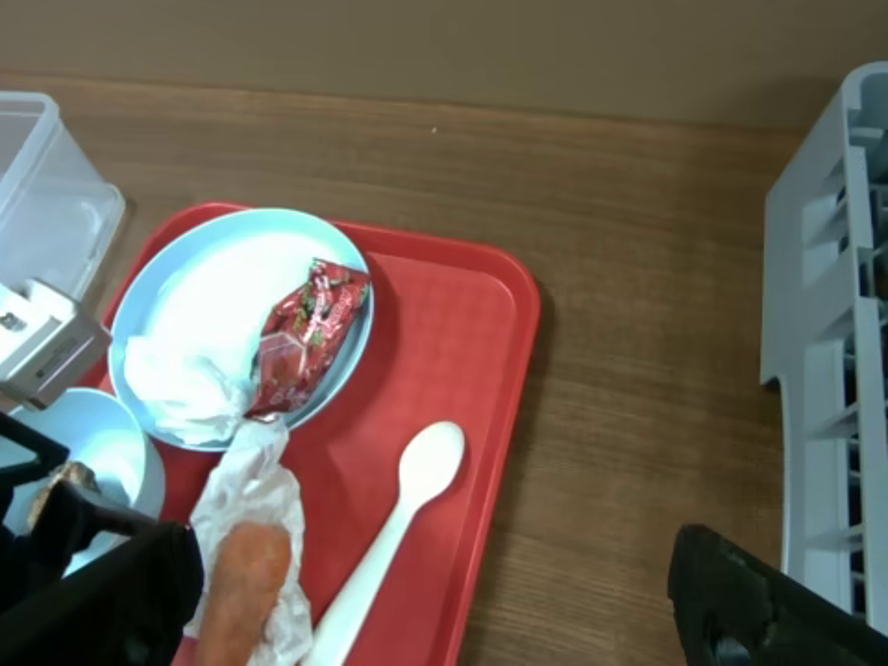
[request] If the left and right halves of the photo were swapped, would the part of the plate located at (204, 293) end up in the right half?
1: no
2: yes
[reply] 2
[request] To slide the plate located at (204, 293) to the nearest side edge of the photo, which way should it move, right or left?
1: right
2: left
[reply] 2
